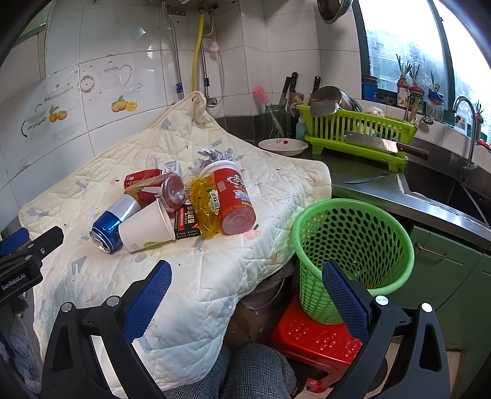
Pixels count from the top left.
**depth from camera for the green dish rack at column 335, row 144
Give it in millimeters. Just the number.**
565

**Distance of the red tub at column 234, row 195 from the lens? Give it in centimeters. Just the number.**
29.3

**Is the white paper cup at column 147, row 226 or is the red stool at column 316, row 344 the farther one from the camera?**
red stool

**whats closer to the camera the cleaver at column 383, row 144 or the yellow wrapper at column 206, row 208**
yellow wrapper

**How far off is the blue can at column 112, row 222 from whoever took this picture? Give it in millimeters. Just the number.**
271

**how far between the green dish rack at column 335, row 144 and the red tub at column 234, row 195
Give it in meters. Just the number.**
0.468

